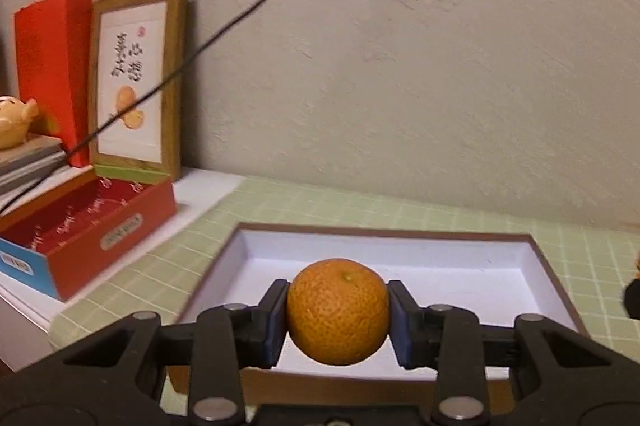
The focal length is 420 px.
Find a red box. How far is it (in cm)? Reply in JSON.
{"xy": [77, 239], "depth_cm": 38.6}
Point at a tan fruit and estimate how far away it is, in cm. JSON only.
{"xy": [338, 307], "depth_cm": 12.5}
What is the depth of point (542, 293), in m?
0.38
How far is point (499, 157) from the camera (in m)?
0.57
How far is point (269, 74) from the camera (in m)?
0.65
